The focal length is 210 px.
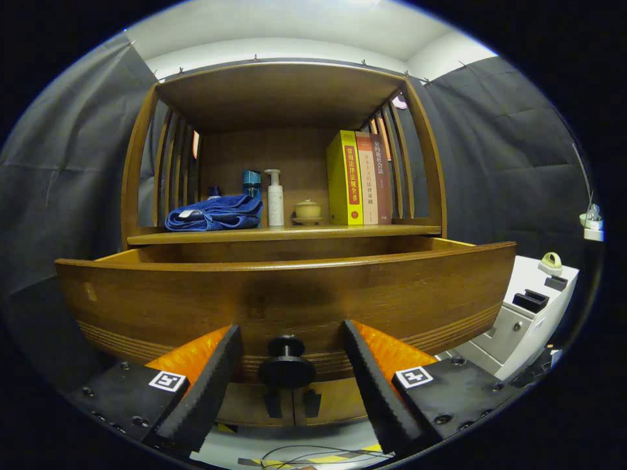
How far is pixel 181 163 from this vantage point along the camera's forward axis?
20.20 inches

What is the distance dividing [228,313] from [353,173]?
49.4 centimetres

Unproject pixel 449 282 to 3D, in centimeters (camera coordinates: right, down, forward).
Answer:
(13.1, 4.9, 17.1)

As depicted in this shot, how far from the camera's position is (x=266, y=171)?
24.85 inches

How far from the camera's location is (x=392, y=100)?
0.458 m

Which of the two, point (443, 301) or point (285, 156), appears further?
point (285, 156)

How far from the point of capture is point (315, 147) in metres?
0.694

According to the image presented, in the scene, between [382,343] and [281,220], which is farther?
[281,220]

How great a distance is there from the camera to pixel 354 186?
1.749 ft

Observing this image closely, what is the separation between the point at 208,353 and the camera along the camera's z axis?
96mm

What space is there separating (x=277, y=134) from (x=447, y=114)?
1.554m

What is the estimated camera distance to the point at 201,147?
0.630m

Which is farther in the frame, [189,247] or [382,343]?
[189,247]

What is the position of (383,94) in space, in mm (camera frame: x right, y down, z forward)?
(204, -440, 438)

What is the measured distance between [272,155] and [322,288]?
0.649 meters

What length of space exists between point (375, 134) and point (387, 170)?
133 millimetres

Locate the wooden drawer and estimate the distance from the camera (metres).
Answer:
[286,297], 0.146 metres

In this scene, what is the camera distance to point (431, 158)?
0.350m
